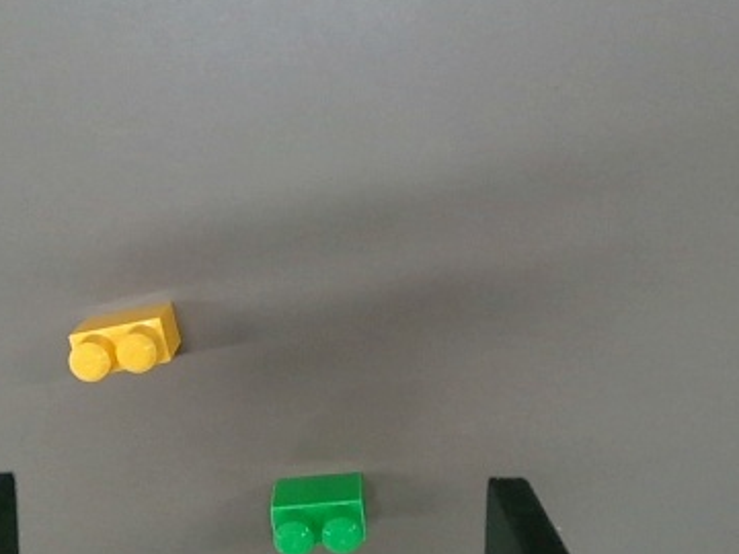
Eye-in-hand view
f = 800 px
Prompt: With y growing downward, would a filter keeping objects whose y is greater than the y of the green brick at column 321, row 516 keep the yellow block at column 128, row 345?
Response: no

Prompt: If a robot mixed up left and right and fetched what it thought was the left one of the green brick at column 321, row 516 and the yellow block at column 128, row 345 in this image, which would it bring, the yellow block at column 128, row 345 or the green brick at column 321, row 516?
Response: the green brick

